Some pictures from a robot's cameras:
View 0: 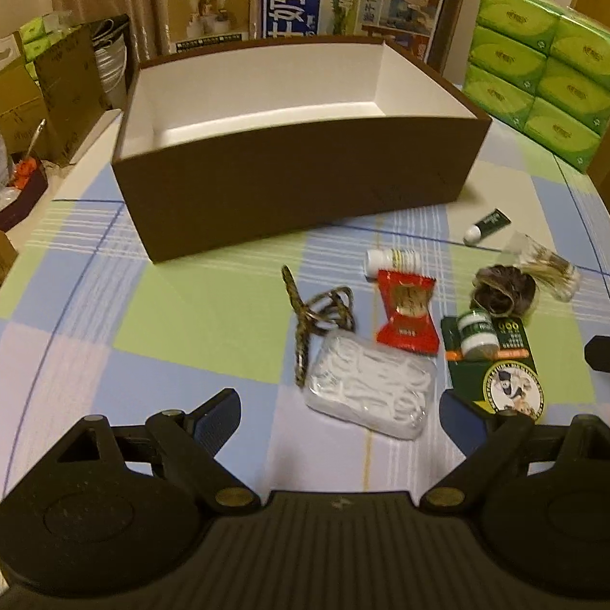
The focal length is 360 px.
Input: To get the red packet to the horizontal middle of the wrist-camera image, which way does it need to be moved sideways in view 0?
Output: left
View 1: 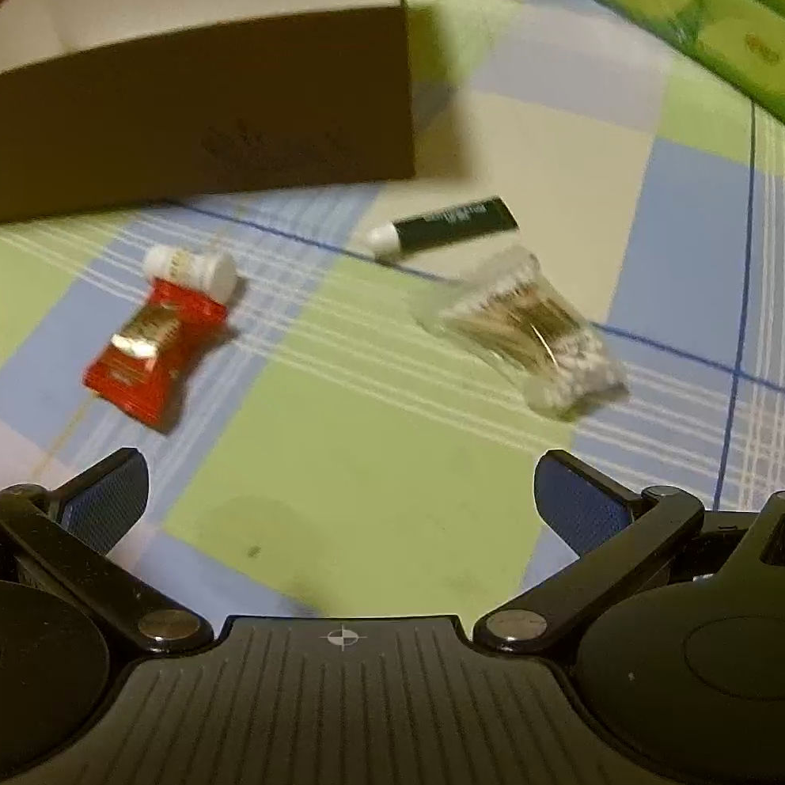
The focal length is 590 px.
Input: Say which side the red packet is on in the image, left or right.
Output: left
